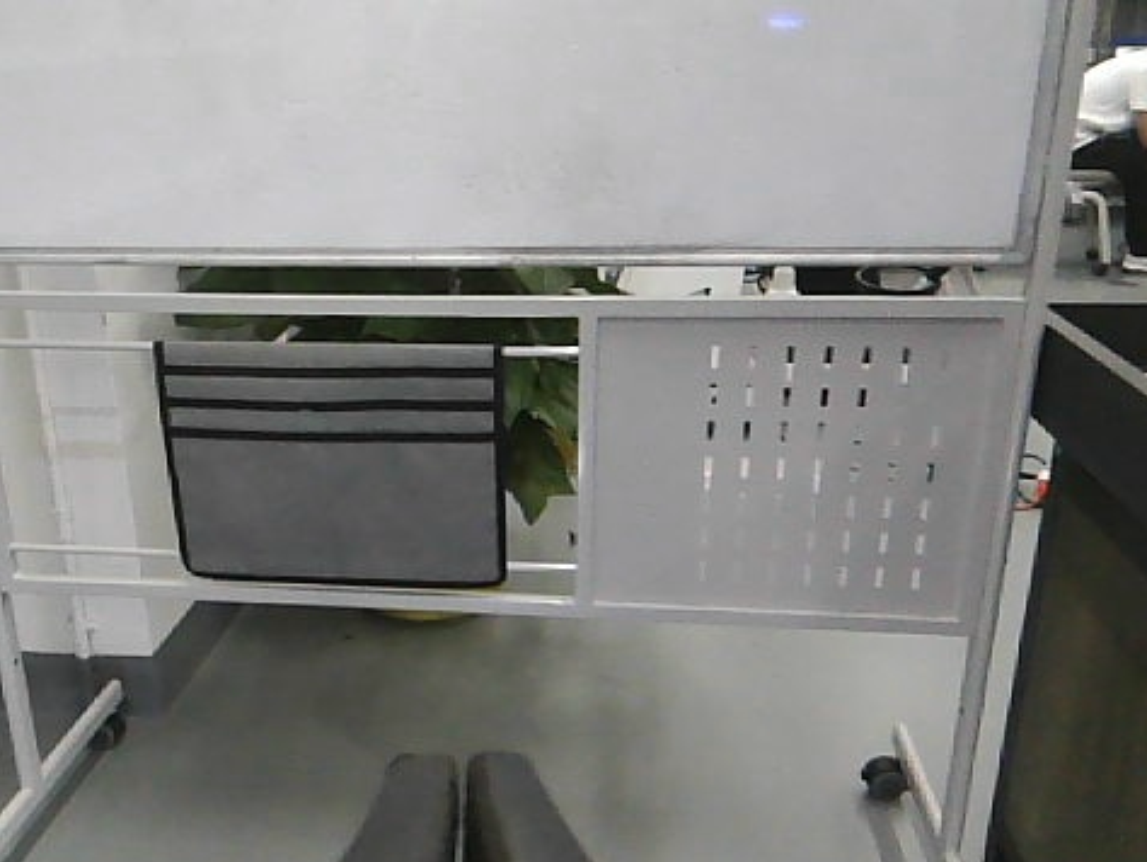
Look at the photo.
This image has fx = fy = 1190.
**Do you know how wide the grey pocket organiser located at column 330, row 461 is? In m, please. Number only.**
0.39

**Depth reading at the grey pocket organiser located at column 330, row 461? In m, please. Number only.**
1.38

